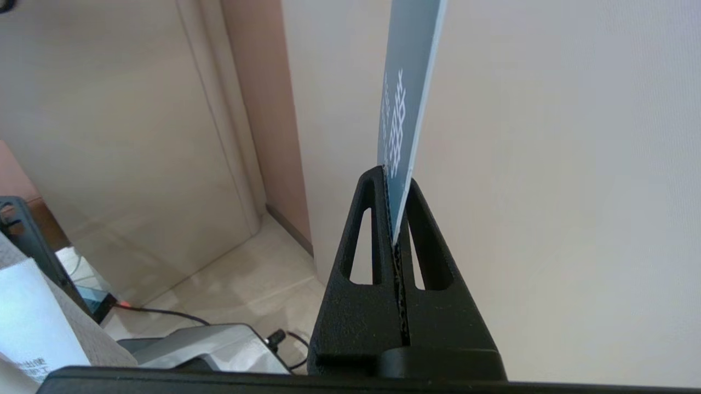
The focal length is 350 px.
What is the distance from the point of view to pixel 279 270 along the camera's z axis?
1072 millimetres

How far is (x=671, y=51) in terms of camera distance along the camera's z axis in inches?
9.57

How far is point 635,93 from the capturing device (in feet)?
0.885

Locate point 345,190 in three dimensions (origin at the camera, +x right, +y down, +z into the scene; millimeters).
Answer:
(-11, -15, 679)

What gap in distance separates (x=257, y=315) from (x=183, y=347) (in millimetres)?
308

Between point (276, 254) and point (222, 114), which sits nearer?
point (222, 114)

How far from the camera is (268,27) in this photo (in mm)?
685

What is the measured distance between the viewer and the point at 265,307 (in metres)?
0.986

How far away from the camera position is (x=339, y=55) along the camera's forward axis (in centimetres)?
49.0

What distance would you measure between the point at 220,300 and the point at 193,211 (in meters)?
0.267

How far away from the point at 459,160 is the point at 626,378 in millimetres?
334

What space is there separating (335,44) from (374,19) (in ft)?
0.281

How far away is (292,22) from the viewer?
1.729 feet

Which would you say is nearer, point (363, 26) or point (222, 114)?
point (363, 26)

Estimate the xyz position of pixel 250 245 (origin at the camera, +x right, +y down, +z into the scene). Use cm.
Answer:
(-32.8, 15.5, 113.5)

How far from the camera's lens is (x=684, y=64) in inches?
9.52

